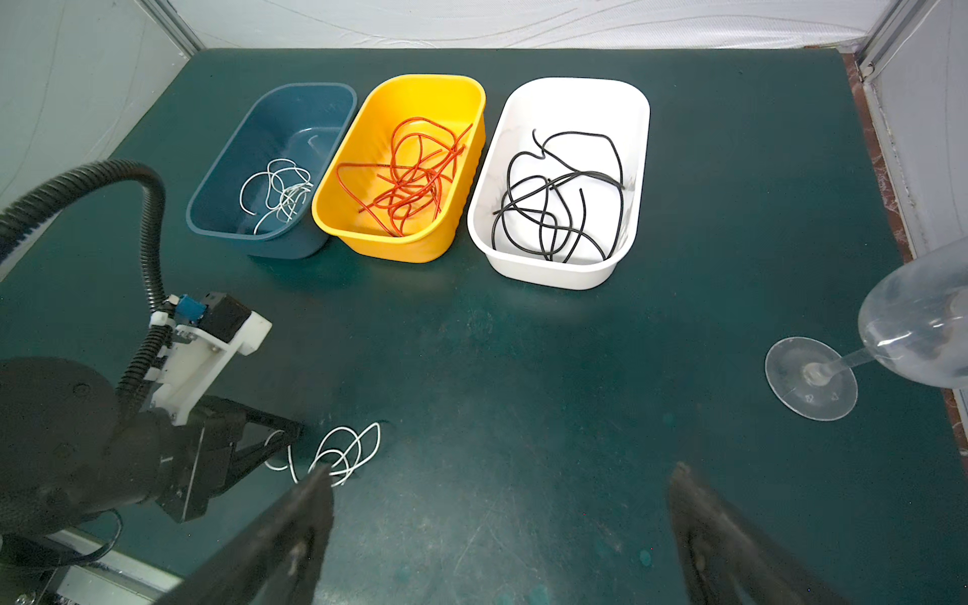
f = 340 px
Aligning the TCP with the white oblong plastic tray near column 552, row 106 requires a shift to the right.
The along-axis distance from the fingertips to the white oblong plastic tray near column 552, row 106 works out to 16.7 in.
